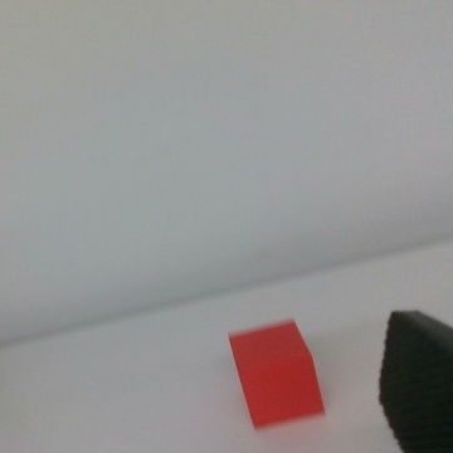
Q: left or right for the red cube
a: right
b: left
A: a
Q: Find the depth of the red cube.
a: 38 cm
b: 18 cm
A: a
